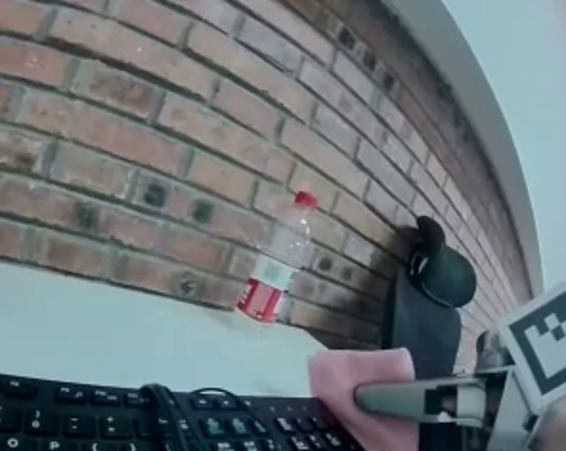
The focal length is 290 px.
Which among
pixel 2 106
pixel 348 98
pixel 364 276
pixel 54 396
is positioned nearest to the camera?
pixel 54 396

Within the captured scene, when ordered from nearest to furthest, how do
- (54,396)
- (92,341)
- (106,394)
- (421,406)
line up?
(54,396) → (106,394) → (421,406) → (92,341)

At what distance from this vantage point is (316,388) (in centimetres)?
24.9

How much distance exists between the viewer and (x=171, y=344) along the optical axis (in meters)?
0.277

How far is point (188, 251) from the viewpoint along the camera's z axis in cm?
44.4

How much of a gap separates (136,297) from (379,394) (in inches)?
13.28

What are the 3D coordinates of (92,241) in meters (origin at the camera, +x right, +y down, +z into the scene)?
(-0.262, 0.009, 0.354)

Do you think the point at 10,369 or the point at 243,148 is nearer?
the point at 10,369

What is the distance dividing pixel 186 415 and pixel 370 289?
654 mm

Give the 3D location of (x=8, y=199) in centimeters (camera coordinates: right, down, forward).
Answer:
(-34.3, -6.2, 28.1)

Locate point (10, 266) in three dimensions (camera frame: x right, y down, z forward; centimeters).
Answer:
(-35.3, 2.9, 27.6)

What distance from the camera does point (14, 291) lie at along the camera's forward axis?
8.83 inches

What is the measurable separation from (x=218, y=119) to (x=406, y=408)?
43.2 centimetres

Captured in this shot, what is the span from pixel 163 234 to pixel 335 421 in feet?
1.126

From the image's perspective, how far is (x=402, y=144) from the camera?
70.5cm

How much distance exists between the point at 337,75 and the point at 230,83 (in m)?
0.222

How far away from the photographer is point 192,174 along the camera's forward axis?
0.432 m

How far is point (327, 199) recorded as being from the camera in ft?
1.953

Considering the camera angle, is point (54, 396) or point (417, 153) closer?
point (54, 396)

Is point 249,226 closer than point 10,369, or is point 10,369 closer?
point 10,369

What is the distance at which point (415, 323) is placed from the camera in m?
0.595

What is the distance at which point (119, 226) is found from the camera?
1.233 feet

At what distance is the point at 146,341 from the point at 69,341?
8.5 centimetres
